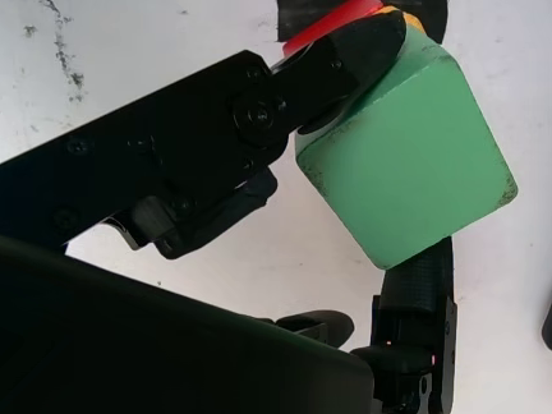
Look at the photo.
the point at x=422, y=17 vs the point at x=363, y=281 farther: the point at x=363, y=281
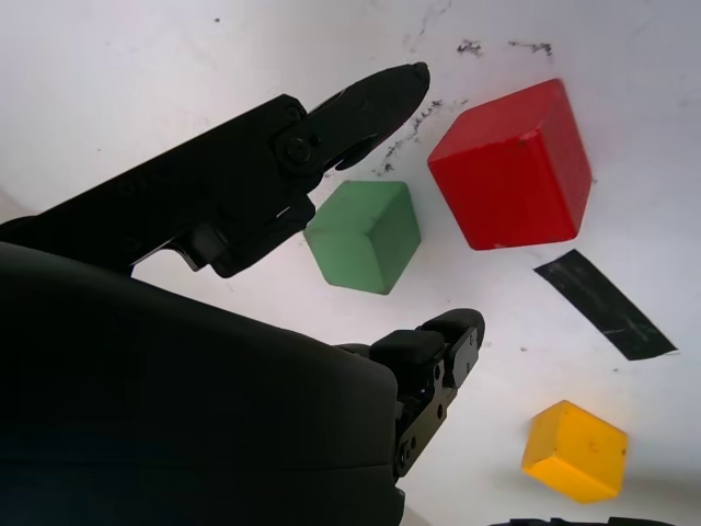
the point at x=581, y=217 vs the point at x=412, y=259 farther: the point at x=412, y=259
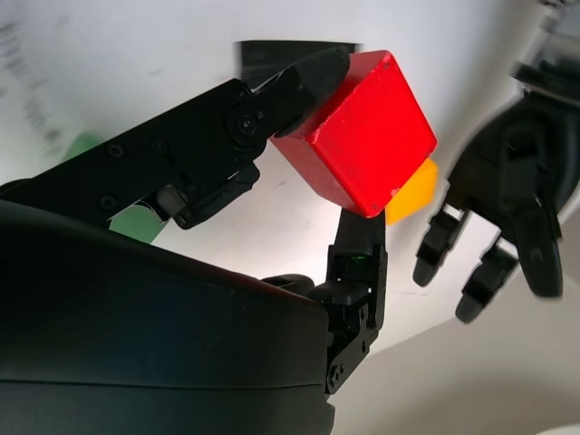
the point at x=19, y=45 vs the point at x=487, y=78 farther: the point at x=487, y=78
